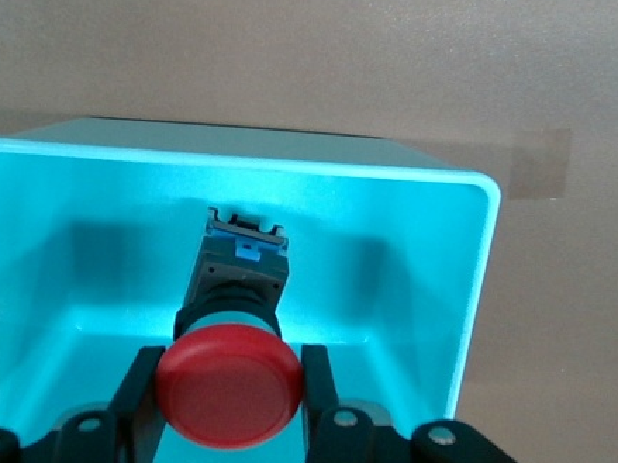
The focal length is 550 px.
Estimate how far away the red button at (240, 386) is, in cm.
13.7
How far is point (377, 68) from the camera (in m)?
0.204
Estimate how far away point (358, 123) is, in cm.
21.1
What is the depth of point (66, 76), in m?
0.199
